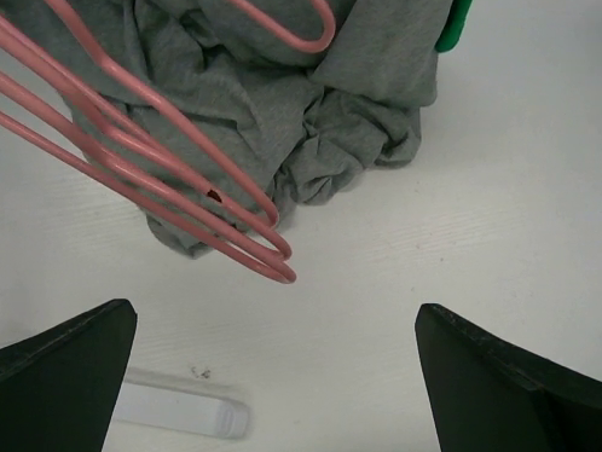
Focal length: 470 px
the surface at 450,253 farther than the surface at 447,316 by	12.1 inches
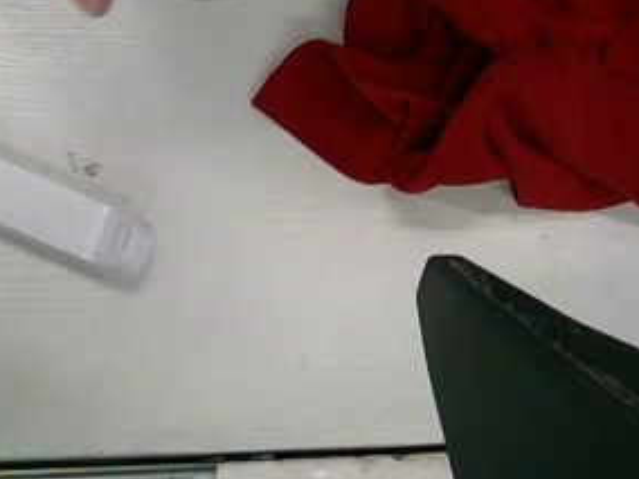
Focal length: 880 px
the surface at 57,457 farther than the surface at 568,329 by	11.9 inches
